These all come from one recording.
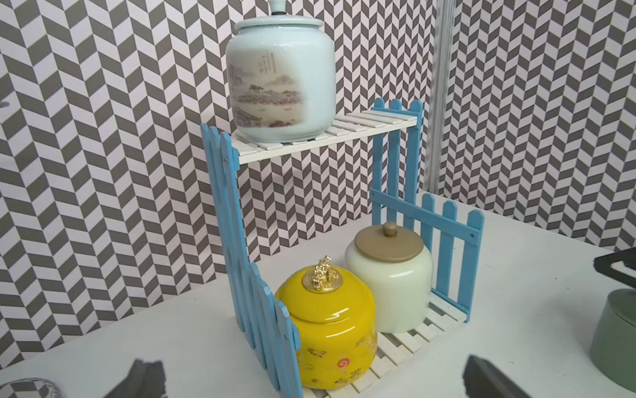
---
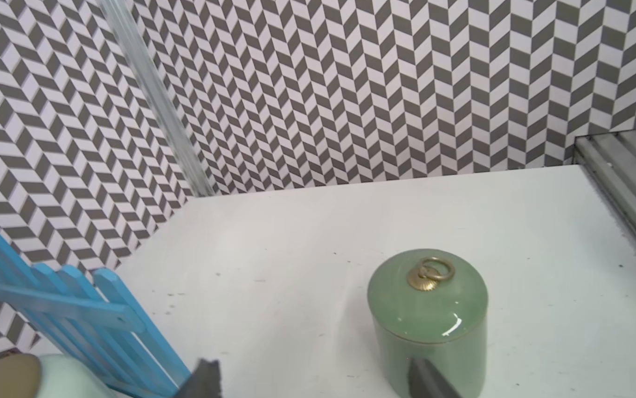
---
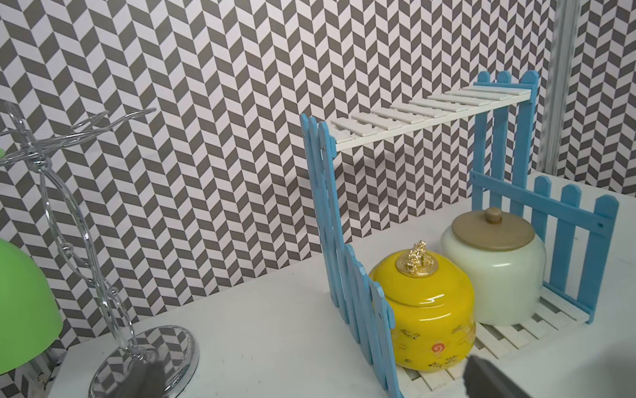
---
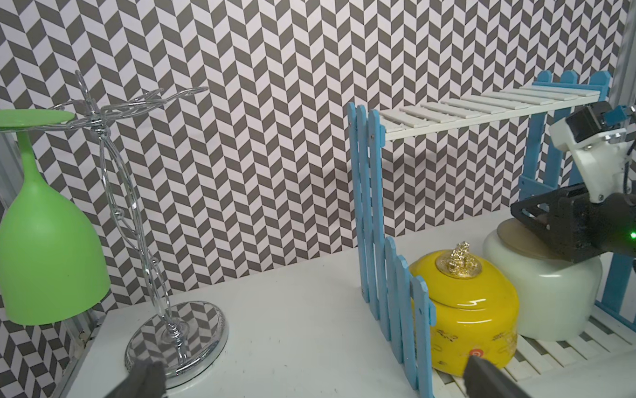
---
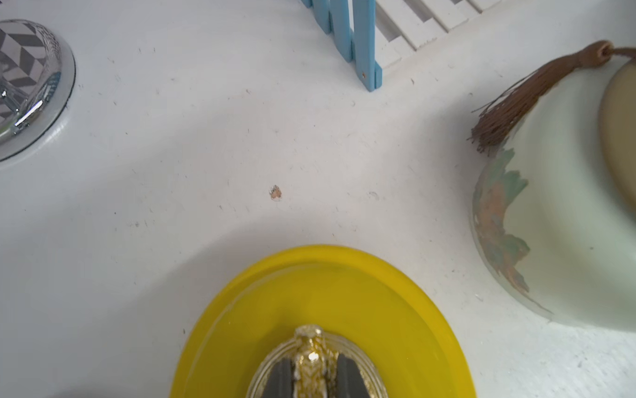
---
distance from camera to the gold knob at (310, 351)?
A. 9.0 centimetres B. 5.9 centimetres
A. 9.0 centimetres

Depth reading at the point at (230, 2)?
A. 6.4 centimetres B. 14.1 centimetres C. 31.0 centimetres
C. 31.0 centimetres

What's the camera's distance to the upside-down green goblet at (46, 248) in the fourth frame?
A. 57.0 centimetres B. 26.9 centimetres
B. 26.9 centimetres

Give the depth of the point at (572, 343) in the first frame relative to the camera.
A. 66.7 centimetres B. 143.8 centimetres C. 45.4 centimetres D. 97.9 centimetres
C. 45.4 centimetres

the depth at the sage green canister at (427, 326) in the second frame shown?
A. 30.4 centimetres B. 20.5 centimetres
B. 20.5 centimetres

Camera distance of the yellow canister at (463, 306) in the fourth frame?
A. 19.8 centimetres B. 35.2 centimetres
B. 35.2 centimetres

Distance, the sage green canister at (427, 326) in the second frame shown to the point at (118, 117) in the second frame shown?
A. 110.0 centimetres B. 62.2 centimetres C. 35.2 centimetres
B. 62.2 centimetres

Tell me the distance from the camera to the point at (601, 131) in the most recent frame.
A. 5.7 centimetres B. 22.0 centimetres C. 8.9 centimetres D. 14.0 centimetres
D. 14.0 centimetres

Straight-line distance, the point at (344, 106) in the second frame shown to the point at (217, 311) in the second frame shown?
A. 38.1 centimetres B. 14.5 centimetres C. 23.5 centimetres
A. 38.1 centimetres

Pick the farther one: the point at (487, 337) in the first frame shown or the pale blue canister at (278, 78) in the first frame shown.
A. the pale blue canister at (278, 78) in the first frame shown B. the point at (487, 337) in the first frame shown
B. the point at (487, 337) in the first frame shown

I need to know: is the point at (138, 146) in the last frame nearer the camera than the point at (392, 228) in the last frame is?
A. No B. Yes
A. No

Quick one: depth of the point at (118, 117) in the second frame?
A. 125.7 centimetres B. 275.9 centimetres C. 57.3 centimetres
C. 57.3 centimetres

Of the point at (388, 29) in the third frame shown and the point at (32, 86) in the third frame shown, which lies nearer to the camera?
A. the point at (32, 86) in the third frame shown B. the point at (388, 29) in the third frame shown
A. the point at (32, 86) in the third frame shown

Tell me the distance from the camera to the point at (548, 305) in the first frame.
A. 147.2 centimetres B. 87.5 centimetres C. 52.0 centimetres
C. 52.0 centimetres

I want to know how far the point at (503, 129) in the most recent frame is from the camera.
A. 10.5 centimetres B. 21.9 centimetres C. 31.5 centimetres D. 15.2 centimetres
B. 21.9 centimetres

